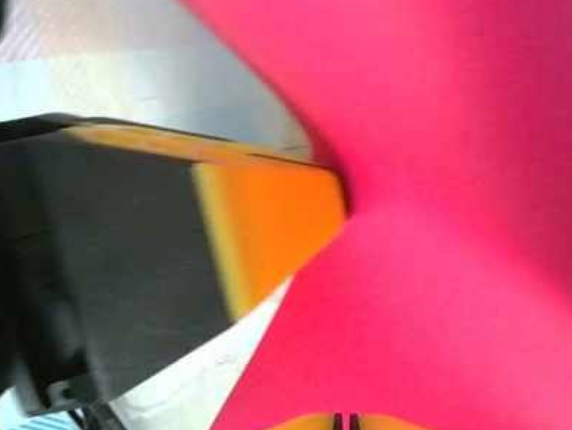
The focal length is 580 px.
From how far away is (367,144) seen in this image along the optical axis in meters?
0.13

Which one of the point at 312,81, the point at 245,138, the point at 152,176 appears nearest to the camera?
the point at 152,176

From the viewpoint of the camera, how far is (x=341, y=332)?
0.506 ft

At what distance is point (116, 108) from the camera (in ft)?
0.90

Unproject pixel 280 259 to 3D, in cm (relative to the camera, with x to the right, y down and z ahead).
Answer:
(-0.1, 1.0, 12.9)

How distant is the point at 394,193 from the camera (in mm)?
130

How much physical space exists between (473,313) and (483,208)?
0.03 metres

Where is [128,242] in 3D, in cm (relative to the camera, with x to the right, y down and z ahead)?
(-3.2, 0.6, 12.1)

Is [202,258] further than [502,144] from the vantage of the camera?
Yes

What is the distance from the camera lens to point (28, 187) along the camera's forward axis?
0.12 metres

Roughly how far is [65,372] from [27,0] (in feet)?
0.96

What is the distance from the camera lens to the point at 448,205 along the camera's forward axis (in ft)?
0.38

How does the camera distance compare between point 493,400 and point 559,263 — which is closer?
point 559,263

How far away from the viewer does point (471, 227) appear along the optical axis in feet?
0.36

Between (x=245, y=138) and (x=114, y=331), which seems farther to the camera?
(x=245, y=138)

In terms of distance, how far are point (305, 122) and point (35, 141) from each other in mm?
64

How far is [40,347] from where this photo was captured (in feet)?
0.44

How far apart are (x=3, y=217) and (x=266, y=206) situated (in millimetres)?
55

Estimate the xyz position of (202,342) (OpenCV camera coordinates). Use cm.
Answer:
(-1.8, 2.8, 12.6)

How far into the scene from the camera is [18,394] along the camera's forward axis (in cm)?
13.5

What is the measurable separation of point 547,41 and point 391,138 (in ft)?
0.14

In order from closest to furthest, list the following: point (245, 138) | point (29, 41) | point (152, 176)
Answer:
point (152, 176)
point (245, 138)
point (29, 41)
